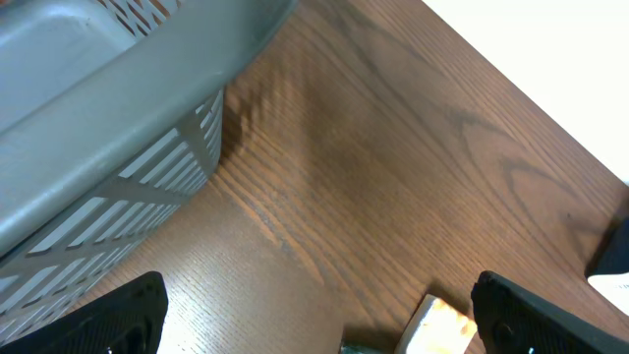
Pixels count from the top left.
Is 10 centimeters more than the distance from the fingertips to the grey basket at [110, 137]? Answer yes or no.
Yes.
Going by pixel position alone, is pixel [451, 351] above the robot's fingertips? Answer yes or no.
No.
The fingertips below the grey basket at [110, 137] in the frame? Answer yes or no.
Yes.
